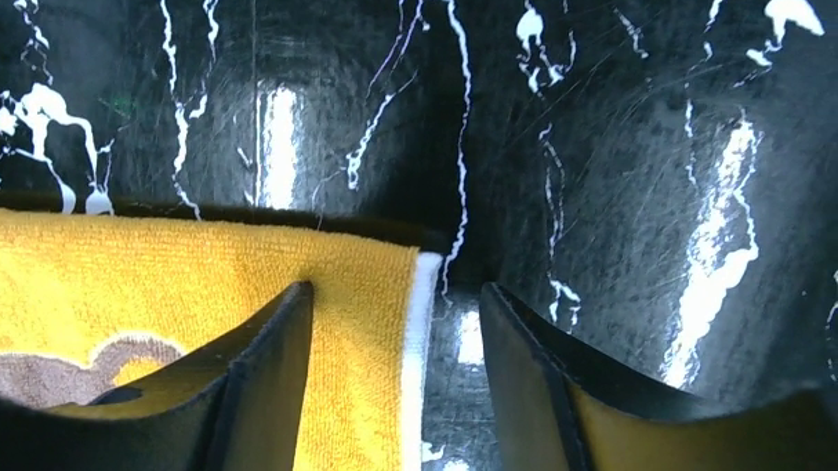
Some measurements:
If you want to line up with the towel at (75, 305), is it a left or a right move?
left

